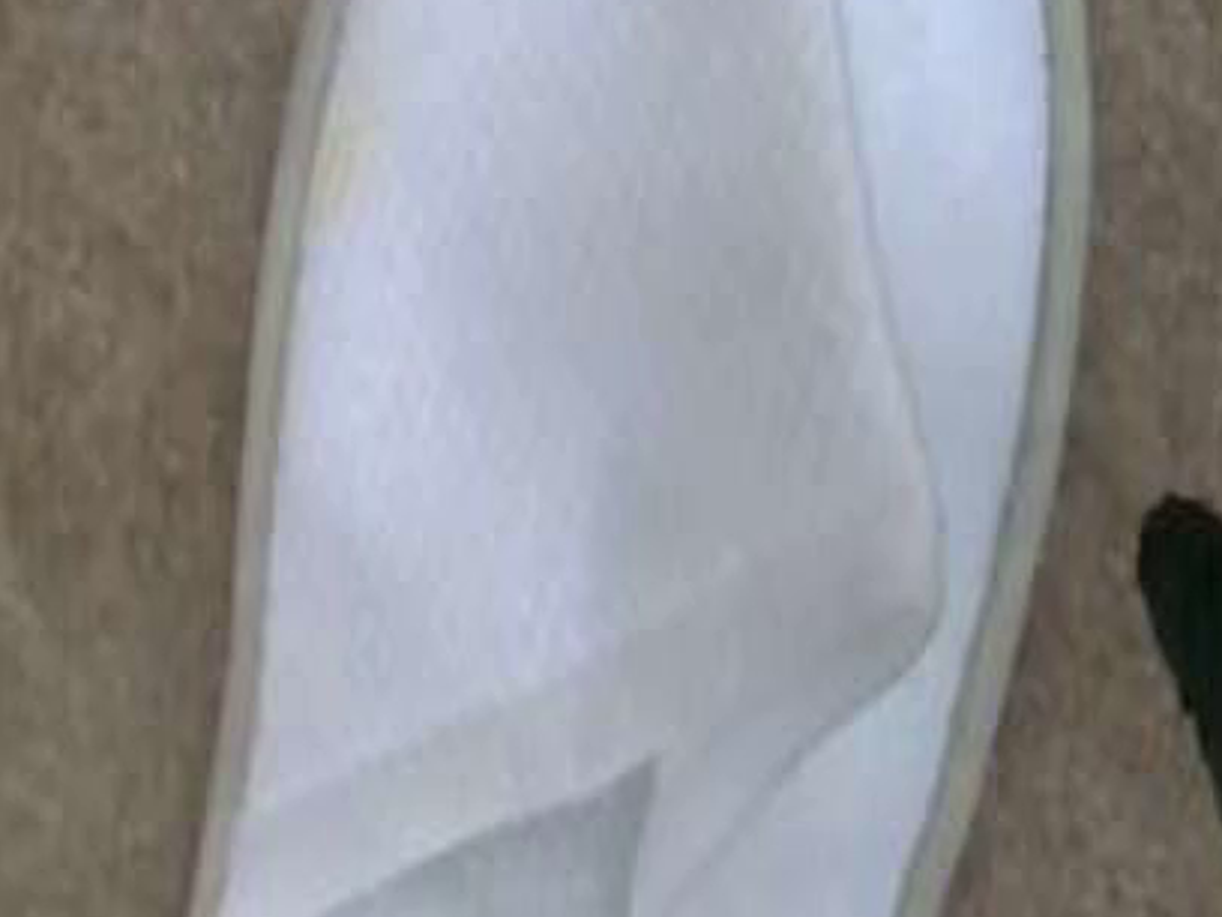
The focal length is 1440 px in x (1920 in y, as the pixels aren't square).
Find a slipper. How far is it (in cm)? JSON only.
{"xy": [663, 531], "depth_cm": 17.7}
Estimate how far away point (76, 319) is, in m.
0.221
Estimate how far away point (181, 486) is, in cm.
21.6
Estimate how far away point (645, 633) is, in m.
0.176
